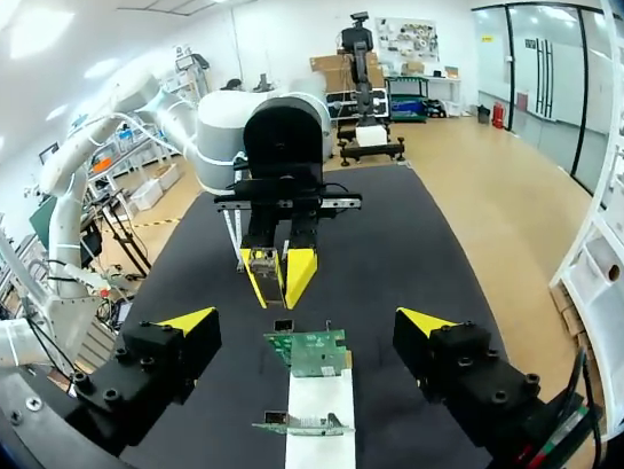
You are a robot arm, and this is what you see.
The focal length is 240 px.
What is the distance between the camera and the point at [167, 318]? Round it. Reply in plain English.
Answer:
I'd say 38 cm.
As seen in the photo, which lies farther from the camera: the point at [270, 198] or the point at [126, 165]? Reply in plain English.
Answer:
The point at [126, 165] lies farther out.
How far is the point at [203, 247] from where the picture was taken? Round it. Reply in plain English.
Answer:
52 cm or so.
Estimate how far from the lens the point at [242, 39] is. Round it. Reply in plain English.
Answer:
The depth is 268 cm.
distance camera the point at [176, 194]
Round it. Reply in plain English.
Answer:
263 cm, roughly.
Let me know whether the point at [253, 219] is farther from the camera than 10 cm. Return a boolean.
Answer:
True
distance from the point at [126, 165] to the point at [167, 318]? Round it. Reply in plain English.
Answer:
The distance is about 559 cm.
